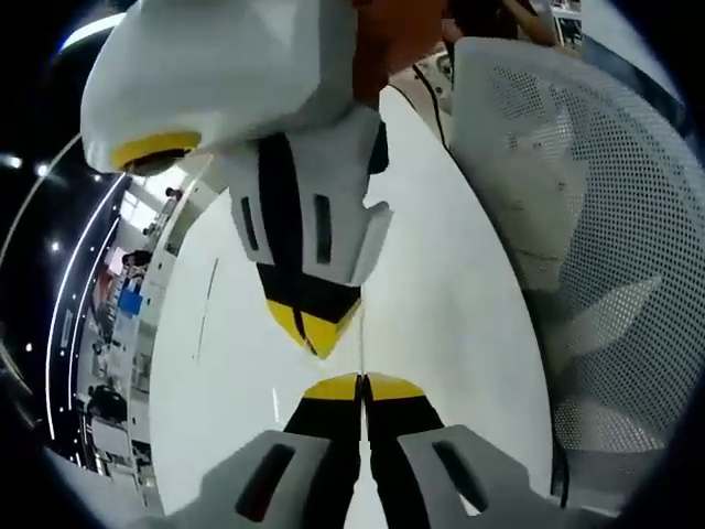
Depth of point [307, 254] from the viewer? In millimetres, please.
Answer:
90 millimetres
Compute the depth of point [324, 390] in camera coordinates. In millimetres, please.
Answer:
90 millimetres
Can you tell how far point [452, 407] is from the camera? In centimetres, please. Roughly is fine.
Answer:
16 centimetres
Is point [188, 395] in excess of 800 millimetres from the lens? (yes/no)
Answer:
no
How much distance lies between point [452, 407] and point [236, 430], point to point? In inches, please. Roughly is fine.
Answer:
13 inches
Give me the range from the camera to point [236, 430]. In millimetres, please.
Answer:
259 millimetres
